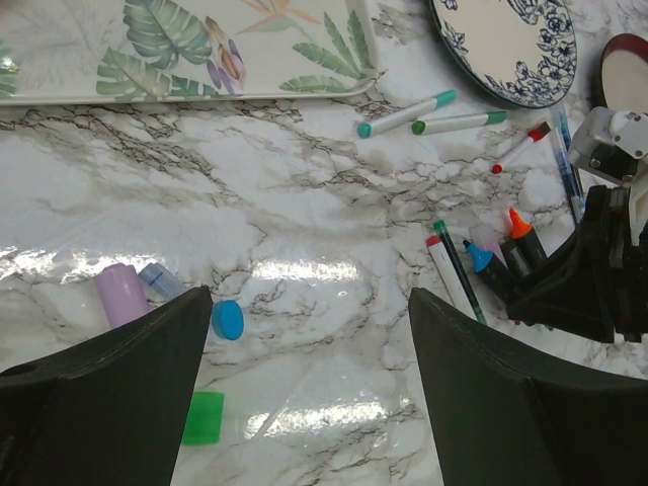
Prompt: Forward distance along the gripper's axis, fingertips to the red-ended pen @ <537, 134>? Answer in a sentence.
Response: I'd say 29.3 centimeters.

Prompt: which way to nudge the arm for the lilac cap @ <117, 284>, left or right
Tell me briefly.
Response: Left, no doubt.

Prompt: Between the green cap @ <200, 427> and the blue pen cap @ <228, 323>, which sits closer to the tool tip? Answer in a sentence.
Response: It's the blue pen cap.

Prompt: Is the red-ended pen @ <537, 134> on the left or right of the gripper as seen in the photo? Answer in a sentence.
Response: I'd say right.

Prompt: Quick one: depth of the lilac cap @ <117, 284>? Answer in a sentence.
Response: The camera is 23.9 centimeters from the lilac cap @ <117, 284>.

